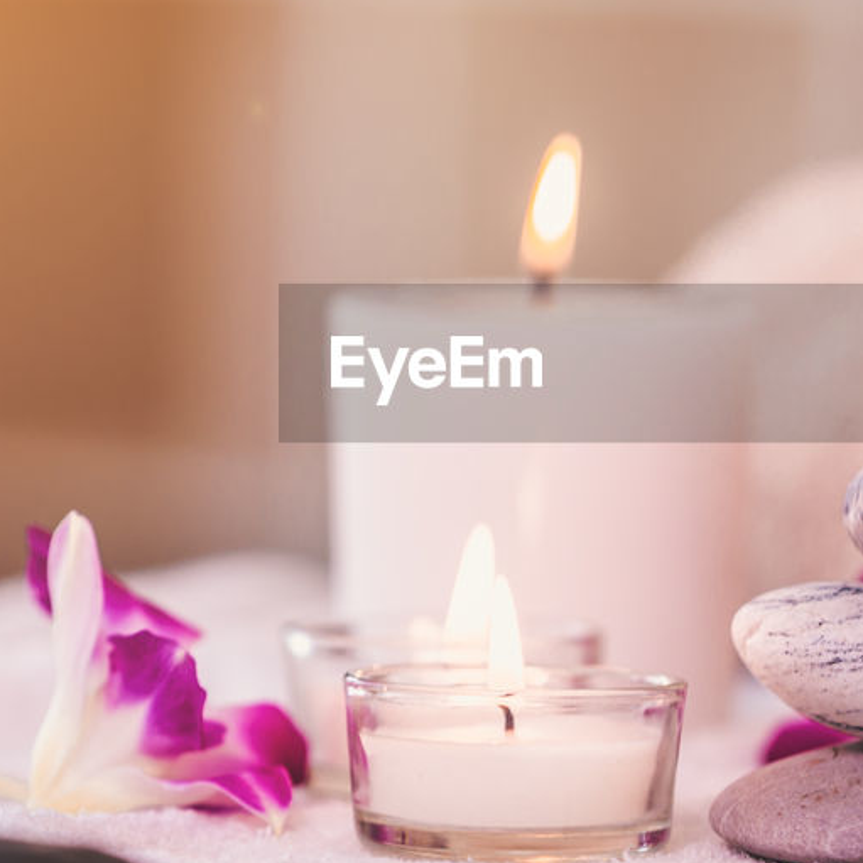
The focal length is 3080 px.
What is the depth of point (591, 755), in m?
0.462
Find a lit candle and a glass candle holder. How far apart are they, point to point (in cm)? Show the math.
Lit candle: pixel (561, 492), depth ≈ 59.8 cm
Glass candle holder: pixel (510, 759), depth ≈ 45.9 cm
Offset across the image ≈ 3.4 cm
Depth offset = 59.8 - 45.9 = 13.9 cm
Distance = √(offset across the image² + depth offset²) = √(3.4² + 13.9²) = 14.3 cm
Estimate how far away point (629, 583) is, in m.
0.601
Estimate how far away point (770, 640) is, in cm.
46.7
